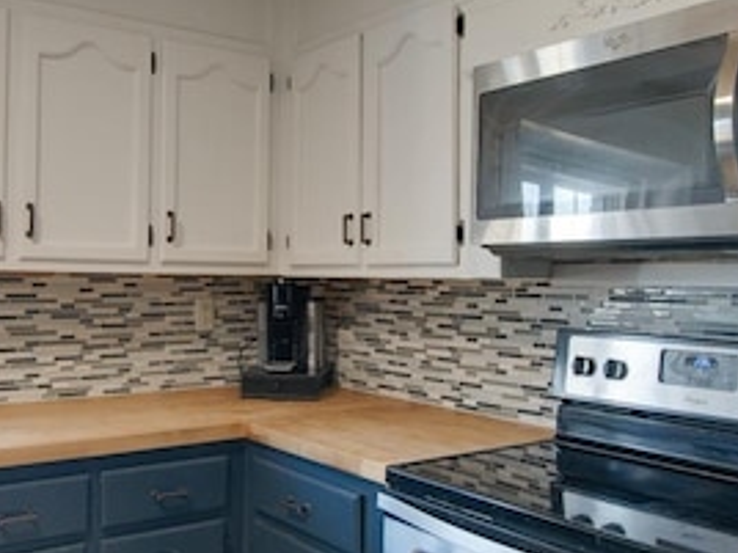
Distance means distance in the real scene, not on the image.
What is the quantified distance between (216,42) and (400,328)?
41.1 inches

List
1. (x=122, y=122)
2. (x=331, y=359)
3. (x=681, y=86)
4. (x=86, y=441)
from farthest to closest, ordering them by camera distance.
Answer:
(x=331, y=359) > (x=122, y=122) > (x=86, y=441) > (x=681, y=86)

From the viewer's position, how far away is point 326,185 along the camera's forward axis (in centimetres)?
246

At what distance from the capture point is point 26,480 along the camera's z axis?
1849 mm

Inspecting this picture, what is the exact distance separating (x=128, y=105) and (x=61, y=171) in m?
0.28

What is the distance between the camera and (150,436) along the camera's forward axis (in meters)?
2.01

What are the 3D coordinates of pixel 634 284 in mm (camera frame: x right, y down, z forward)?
(594, 20, 1978)

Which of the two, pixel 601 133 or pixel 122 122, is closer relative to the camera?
pixel 601 133

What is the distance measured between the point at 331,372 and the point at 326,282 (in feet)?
1.02

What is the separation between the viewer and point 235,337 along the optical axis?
2.90m

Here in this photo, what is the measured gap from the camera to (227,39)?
8.46ft

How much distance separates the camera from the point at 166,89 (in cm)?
244

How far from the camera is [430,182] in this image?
7.02ft

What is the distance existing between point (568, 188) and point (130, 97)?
1.29 m

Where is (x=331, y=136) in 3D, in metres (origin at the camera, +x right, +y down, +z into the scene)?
(-0.12, -0.41, 2.45)

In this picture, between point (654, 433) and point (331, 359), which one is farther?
point (331, 359)

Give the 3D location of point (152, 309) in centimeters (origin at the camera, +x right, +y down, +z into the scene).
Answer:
(-71, 11, 270)

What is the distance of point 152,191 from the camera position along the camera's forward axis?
7.93ft

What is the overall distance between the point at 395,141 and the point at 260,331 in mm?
910

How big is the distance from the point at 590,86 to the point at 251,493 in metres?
1.28

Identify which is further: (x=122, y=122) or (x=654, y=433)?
(x=122, y=122)

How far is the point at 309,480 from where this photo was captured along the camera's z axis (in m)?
1.97

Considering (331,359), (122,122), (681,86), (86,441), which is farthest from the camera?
(331,359)
